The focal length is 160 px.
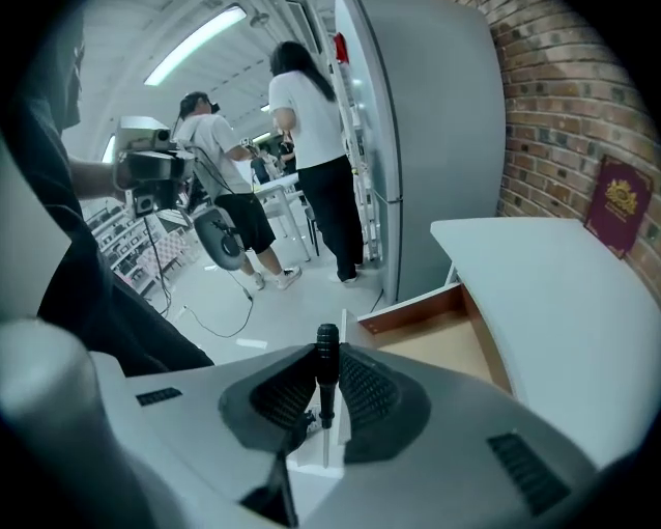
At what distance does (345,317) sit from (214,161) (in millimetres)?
1011

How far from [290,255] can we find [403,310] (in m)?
1.48

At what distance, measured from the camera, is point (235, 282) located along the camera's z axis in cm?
155.2

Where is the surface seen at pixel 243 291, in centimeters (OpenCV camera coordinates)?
(-81.0, 25.7, 134.8)

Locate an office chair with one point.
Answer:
(312,220)

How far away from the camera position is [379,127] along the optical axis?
1.278 ft

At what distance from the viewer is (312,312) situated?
1.07 metres

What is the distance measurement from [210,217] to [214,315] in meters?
0.99

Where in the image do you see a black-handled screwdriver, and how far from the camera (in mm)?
[325, 384], 101 mm

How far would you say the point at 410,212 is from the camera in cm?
55.4

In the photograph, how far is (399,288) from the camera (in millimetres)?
832

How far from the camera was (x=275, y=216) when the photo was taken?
4.198 ft

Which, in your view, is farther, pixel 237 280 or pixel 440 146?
pixel 237 280

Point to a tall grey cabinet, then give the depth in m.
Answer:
[425, 134], 0.373 m

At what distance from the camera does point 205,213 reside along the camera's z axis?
2.461ft

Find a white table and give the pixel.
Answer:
(565, 311)

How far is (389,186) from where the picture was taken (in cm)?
50.3

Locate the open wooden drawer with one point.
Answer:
(447,332)

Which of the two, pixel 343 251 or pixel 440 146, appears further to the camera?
pixel 343 251

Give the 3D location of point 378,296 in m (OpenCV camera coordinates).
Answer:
(0.335, 0.220, 1.051)

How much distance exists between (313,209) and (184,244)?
121.01 inches

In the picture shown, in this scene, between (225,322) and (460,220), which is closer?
(460,220)
